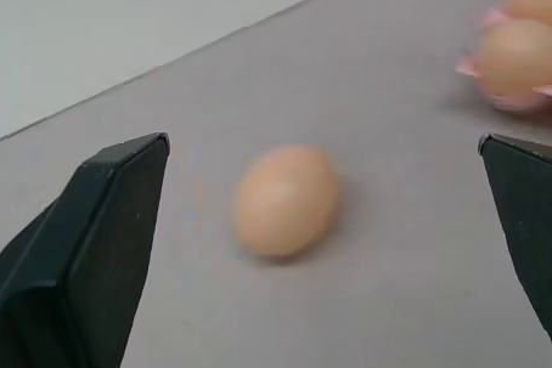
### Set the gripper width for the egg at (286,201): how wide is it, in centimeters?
4.3 cm

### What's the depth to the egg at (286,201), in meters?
The depth is 0.179 m.

